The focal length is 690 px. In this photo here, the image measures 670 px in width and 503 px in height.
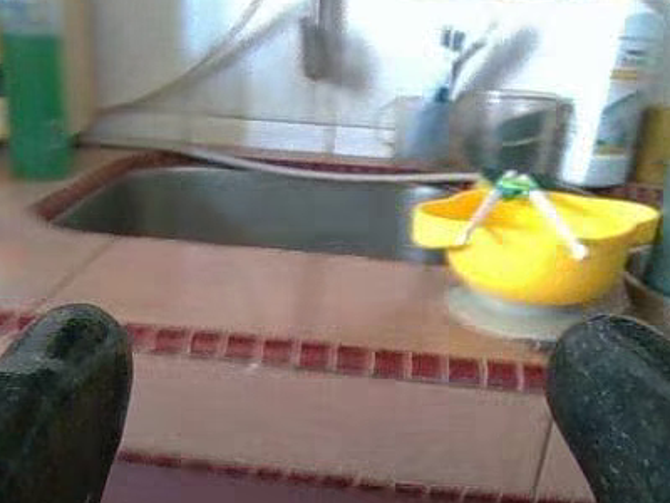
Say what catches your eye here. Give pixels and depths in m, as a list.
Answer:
- yellow bowl (530, 242): 0.362 m

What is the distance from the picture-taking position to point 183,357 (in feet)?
1.15

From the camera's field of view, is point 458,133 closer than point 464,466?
No

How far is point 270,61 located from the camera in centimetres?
85.1

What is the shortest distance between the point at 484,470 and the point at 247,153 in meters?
0.57

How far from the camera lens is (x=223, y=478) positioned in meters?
0.44

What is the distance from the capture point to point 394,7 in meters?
0.83

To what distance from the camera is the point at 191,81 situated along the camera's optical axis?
2.825 ft

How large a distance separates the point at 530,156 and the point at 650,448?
2.345 feet

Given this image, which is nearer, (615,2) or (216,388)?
(216,388)

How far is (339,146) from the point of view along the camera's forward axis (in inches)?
34.69

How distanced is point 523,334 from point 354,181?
440 mm

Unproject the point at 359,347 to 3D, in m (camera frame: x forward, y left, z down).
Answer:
(0.360, -0.013, 0.051)

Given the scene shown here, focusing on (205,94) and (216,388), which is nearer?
(216,388)

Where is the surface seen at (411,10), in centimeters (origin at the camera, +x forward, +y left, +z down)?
(82.6, -8.9, -28.4)

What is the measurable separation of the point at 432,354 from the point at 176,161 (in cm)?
53.8

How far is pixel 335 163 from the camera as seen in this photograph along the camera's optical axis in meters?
0.82

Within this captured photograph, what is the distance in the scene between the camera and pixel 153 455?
0.37 m
